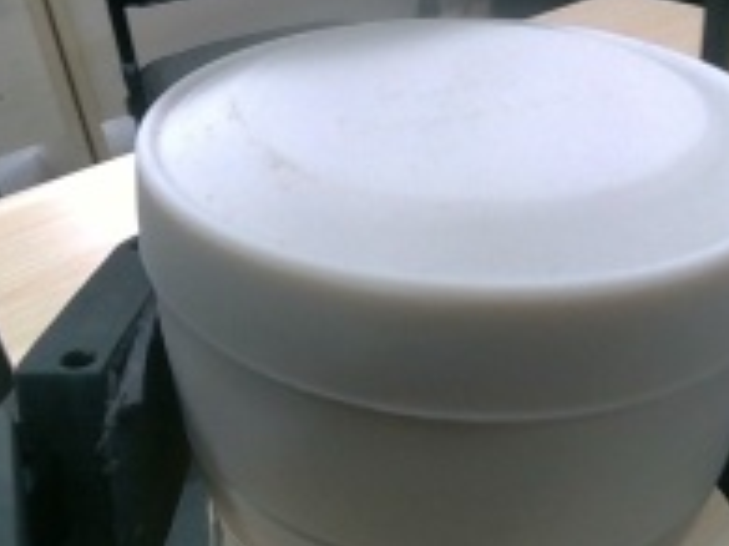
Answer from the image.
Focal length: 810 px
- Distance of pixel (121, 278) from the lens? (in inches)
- I'd say 4 in.
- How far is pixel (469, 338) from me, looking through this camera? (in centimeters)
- Close to 6 cm.
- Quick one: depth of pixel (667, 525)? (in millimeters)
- About 74 mm from the camera.
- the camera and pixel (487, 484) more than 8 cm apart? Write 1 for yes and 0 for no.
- 0
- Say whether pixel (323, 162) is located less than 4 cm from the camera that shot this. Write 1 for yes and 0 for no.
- 0
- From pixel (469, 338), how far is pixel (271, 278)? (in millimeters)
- Best guess: 14 mm.
